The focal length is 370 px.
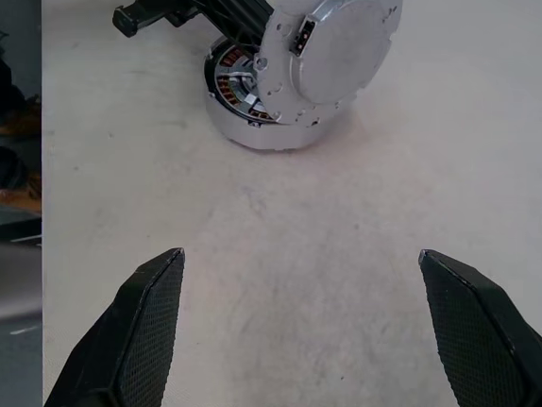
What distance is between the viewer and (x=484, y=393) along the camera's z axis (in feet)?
0.239

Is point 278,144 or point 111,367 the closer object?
point 111,367

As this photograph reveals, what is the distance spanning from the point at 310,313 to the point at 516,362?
0.441ft

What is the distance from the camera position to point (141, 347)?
0.071m

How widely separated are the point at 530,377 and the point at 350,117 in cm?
23.2

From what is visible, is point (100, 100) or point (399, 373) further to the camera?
point (100, 100)

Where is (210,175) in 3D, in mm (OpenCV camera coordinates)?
(-38, -18, 233)

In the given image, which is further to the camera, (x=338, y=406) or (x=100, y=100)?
(x=100, y=100)

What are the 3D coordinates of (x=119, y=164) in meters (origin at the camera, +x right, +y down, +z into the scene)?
(-0.094, -0.024, 0.230)

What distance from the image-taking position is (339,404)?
0.173 meters

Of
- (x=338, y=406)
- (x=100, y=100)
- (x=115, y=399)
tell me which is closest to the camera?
(x=115, y=399)

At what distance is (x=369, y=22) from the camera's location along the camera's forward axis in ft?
0.572

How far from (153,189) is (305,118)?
99 mm

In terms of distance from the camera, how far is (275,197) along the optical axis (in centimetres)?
22.9

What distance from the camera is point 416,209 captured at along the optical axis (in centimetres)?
23.6

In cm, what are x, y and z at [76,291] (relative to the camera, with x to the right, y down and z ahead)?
(-9.9, 4.5, 18.7)

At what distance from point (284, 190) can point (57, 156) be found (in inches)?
5.65

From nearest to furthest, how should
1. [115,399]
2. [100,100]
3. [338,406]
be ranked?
[115,399] → [338,406] → [100,100]

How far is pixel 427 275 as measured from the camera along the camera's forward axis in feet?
0.340

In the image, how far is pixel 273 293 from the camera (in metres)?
0.197

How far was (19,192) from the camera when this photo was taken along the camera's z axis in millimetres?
885

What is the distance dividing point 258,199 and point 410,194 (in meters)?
0.098

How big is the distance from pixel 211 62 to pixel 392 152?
13.5 cm
